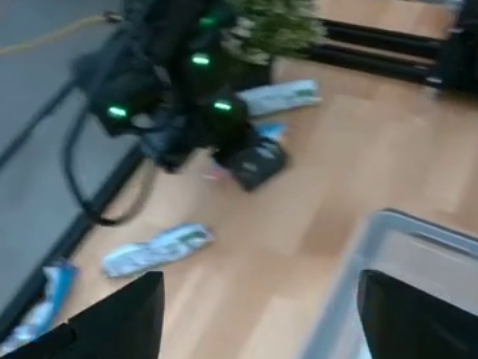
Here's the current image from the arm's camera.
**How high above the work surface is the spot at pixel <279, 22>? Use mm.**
143

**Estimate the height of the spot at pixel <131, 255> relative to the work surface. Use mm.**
20

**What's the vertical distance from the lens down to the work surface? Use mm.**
438

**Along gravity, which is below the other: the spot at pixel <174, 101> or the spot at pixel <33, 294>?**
spot at pixel <33, 294>

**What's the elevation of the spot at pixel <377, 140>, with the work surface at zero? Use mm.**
0

